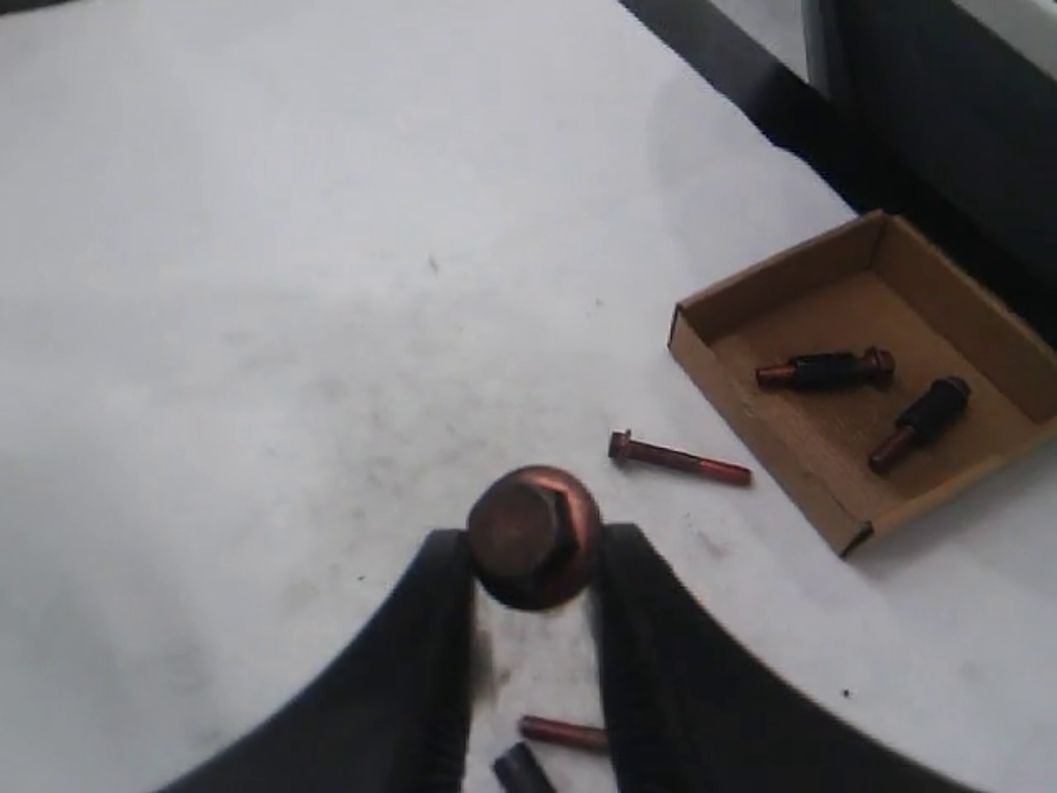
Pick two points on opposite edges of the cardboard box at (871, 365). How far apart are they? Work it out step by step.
Actual size ~ 15.8 cm
Opposite edges: (780, 254), (970, 484)
Size in pixels = sqrt((970 - 780)**2 + (484 - 254)**2) = 298 px
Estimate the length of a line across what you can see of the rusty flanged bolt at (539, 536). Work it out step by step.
Actual size ~ 1.8 cm
Opposite edges: (473, 553), (600, 522)
Size in pixels = sqrt((600 - 473)**2 + (553 - 522)**2) = 131 px
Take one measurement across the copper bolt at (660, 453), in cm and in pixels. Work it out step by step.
Actual size ~ 7.4 cm
Opposite edges: (609, 444), (749, 469)
Size in pixels = sqrt((749 - 609)**2 + (469 - 444)**2) = 142 px
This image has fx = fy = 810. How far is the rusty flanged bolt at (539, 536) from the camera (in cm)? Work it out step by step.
Distance = focal length * actual size / size in pixels = 810 * 1.8 / 131 = 11.1 cm
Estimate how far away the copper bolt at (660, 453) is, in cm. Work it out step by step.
Distance = focal length * actual size / size in pixels = 810 * 7.4 / 142 = 42.2 cm
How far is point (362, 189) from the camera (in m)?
0.543
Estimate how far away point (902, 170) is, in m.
0.560
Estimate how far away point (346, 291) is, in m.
0.494
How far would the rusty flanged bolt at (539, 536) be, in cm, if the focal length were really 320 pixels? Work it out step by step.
Distance = focal length * actual size / size in pixels = 320 * 1.8 / 131 = 4.4 cm
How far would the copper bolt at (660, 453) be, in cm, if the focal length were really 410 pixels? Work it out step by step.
Distance = focal length * actual size / size in pixels = 410 * 7.4 / 142 = 21.4 cm
